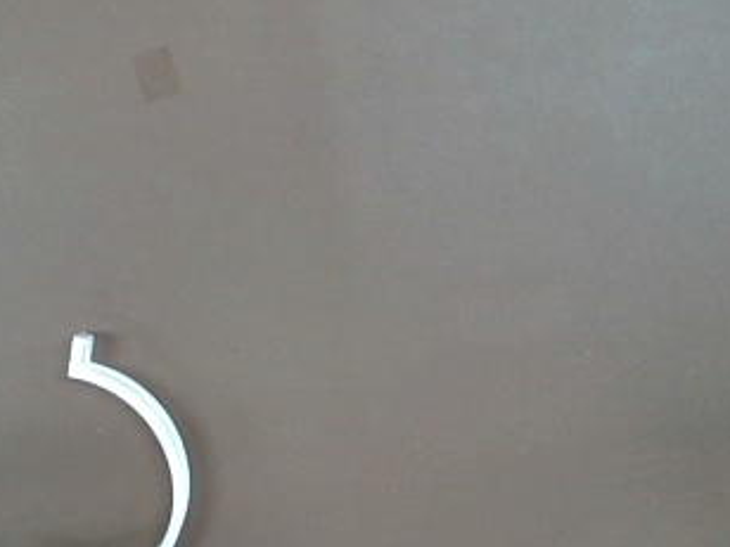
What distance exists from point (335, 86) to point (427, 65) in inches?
2.23

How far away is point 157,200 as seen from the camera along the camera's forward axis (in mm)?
559

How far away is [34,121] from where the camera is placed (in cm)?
55.1

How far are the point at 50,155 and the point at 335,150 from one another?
0.575ft

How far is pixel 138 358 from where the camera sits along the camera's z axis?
22.22 inches

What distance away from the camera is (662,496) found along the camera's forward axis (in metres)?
0.59

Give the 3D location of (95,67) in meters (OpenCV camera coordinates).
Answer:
(-0.165, -0.126, 0.551)

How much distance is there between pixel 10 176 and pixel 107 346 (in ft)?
0.40

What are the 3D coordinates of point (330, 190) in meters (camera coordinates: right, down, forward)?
(-0.022, -0.050, 0.566)

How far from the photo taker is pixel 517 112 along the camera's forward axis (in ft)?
1.87

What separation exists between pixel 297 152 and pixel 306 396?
0.15 m

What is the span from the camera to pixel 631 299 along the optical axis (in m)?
0.58

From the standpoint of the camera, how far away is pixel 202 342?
22.30 inches

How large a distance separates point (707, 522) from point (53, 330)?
1.404ft

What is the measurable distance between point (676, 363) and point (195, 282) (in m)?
0.30

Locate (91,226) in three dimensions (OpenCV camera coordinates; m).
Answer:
(-0.170, -0.030, 0.557)

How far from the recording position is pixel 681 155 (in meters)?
0.58

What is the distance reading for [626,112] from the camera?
22.63 inches
